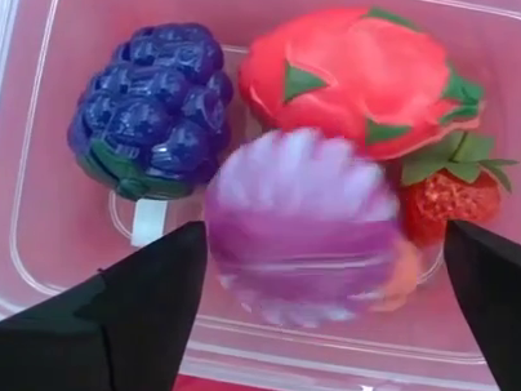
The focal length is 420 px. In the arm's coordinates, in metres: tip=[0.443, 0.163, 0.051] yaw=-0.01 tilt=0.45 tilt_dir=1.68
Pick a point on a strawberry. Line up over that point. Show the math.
Strawberry: at (457, 190)
Spot straight below the gripper: (324, 237)
Gap right in the picture ~ 0.041 m
Gap up in the picture ~ 0.013 m
Picture right, in the arm's axes = (cos(yaw), sin(yaw)) = (cos(-0.01), sin(-0.01)) = (1.000, -0.010)
Picture up, in the arm's axes = (-sin(yaw), cos(yaw)) = (0.010, 1.000)
Move = gap right * picture right + gap up * picture up = 0.041 * (1.000, -0.010) + 0.013 * (0.010, 1.000) = (0.041, 0.013) m
Goal = tip + move = (0.443, 0.163) + (0.041, 0.013) = (0.484, 0.176) m
Distance to move = sqrt(0.041**2 + 0.013**2) = 0.043 m
Lined up already (within 0.02 m)? 0.043 >= 0.02, so no
